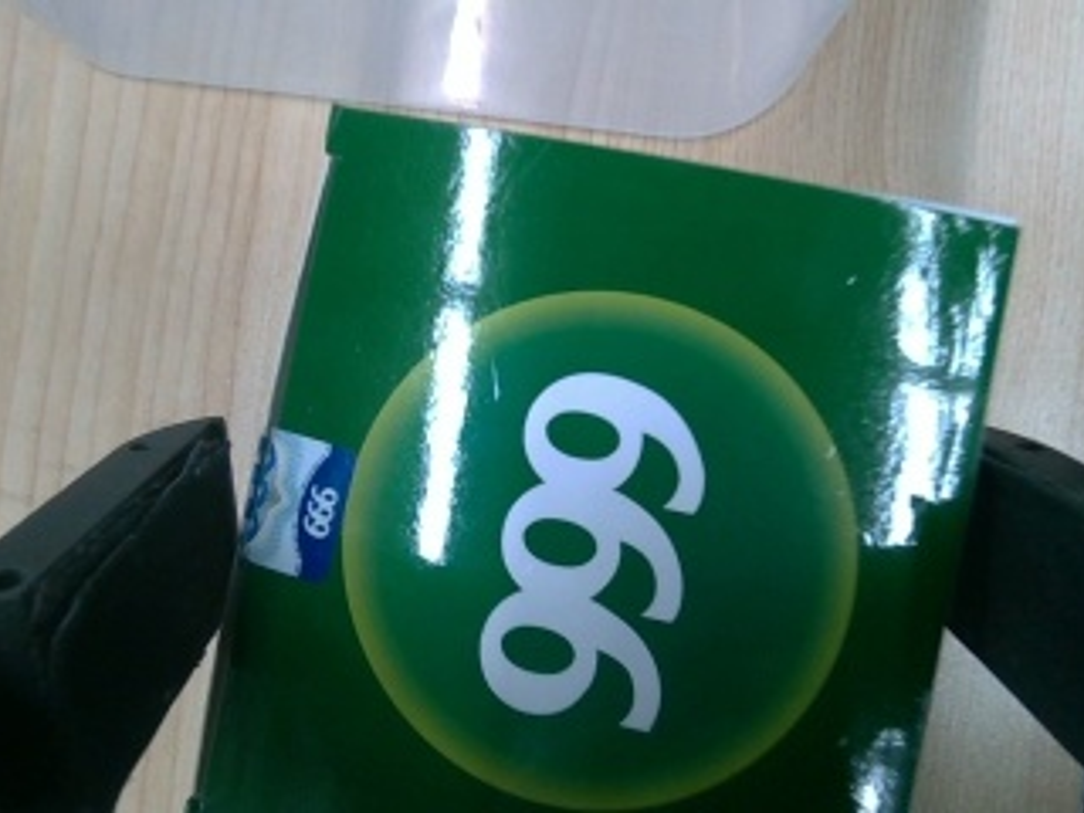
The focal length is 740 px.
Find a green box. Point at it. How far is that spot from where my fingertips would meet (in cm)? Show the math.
Where the fingertips would meet: pixel (557, 455), depth ≈ 11.4 cm
Green box: pixel (611, 482), depth ≈ 7.8 cm
Ahead = object depth − fingertip depth = 7.8 − 11.4 = -3.6 cm
Right of the fingertips ≈ 0.3 cm
Down from the fingertips ≈ 0.1 cm
Total distance = √(ahead² + right² + down²) = √((-3.6)² + 0.3² + 0.1²) = 3.6 cm
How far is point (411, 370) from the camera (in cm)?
8.1
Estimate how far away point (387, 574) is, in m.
0.08
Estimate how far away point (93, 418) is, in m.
0.17
